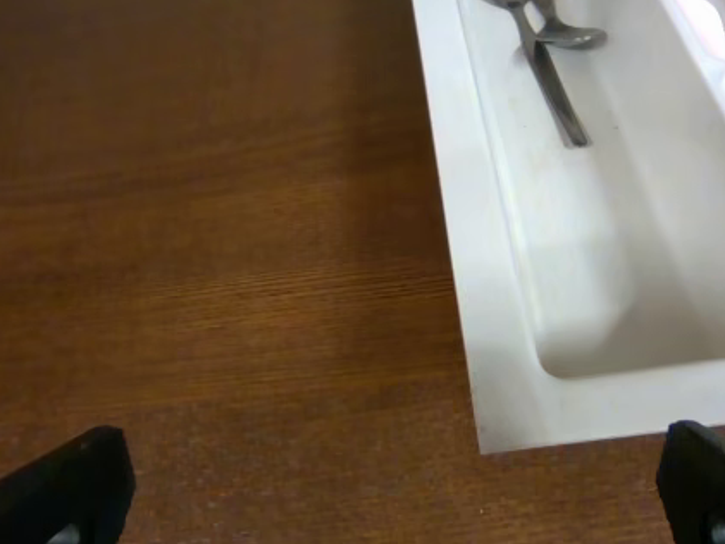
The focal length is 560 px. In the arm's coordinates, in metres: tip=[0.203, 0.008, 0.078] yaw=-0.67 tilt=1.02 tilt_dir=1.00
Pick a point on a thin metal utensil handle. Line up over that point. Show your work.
Thin metal utensil handle: at (538, 54)
Where the gripper would land: (441, 519)
Offset right in the picture ~ 0.052 m
Offset up in the picture ~ 0.200 m
Picture right, in the arm's axes = (cos(yaw), sin(yaw)) = (cos(-0.67), sin(-0.67)) = (0.784, -0.621)
Picture up, in the arm's axes = (-sin(yaw), cos(yaw)) = (0.621, 0.784)
Move = offset right * picture right + offset up * picture up = 0.052 * (0.784, -0.621) + 0.200 * (0.621, 0.784) = (0.165, 0.125) m
Goal = tip + move = (0.203, 0.008) + (0.165, 0.125) = (0.368, 0.133) m
Length of the move = sqrt(0.165**2 + 0.125**2) = 0.207 m
Already lined up (within 0.02 m)? 0.207 >= 0.02, so no
